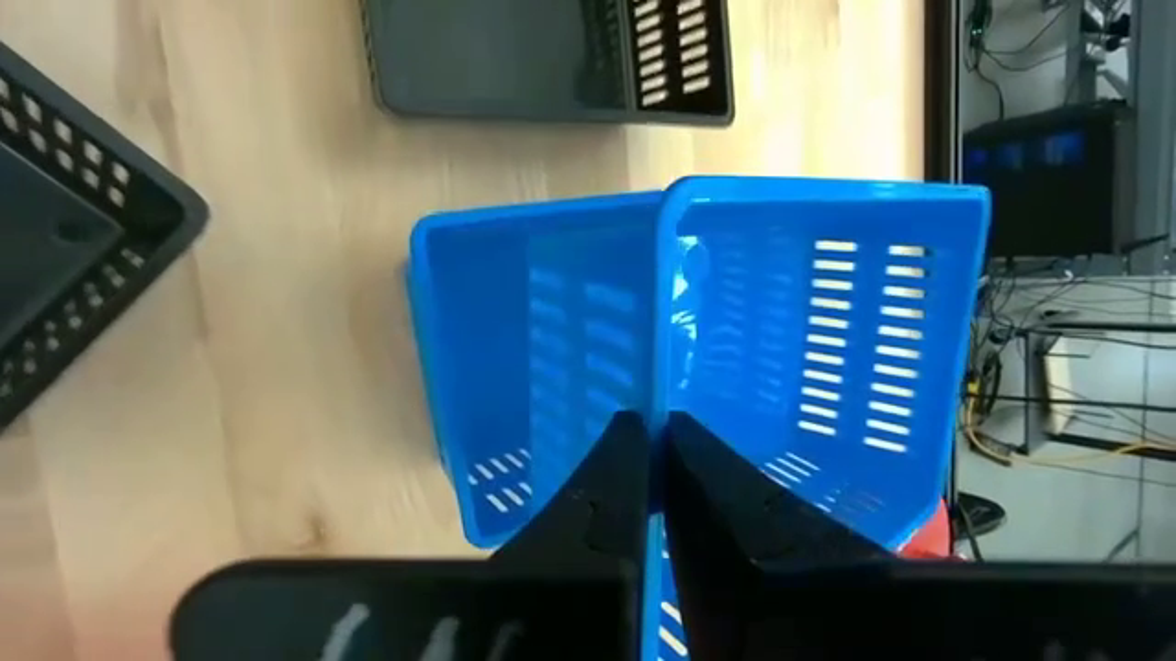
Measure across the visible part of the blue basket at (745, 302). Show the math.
Actual size ≈ 17.5 cm
Edges: (423, 360), (961, 363)
Size in pixels = √((961 - 423)² + (363 - 360)²) = 538 px
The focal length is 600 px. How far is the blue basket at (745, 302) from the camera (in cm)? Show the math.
Depth = focal length × actual size / size in pixels = 600 × 17.5 / 538 = 19.5 cm
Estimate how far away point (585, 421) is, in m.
0.136
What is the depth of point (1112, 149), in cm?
190.2
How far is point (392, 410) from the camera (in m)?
0.235
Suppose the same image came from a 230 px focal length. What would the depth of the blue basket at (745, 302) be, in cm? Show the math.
Depth = focal length × actual size / size in pixels = 230 × 17.5 / 538 = 7.5 cm
